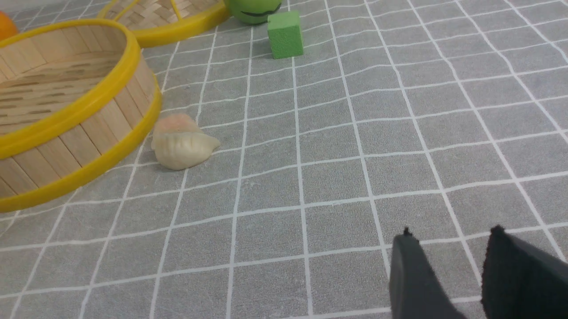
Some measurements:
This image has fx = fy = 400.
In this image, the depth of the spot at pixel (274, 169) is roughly 317 mm.
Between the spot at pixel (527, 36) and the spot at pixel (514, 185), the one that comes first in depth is the spot at pixel (514, 185).
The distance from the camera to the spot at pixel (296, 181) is 302 mm.
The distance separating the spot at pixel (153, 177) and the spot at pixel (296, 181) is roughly 127 mm.
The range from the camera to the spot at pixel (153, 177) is 342 mm.
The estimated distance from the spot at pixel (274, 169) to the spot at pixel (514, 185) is 167 mm.
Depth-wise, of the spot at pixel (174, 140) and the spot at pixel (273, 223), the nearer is the spot at pixel (273, 223).
